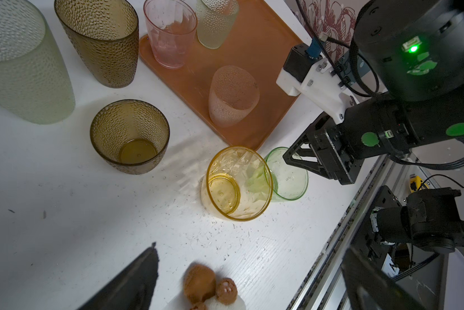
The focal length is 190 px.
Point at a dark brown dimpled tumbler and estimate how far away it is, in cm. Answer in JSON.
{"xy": [98, 17], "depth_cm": 24.9}
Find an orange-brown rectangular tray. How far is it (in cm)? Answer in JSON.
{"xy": [261, 40], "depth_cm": 46.8}
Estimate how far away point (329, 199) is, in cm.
38.8
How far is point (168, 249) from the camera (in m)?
0.25
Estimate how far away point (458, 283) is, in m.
0.44
